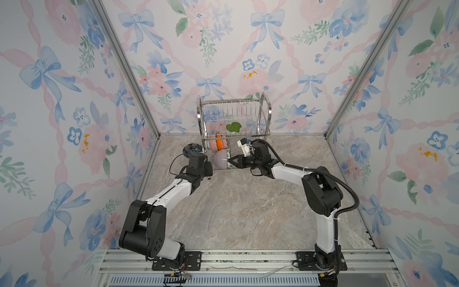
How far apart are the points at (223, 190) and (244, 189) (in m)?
0.11
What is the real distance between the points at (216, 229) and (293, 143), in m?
0.73
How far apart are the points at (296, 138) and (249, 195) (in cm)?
54.0
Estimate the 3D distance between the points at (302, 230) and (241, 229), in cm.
28.5
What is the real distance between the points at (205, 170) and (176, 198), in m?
0.27
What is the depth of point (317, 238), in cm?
66.2
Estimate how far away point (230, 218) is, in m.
0.87
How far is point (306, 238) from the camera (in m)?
0.82
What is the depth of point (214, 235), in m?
0.82
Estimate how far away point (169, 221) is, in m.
0.86
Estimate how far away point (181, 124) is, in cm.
120.8
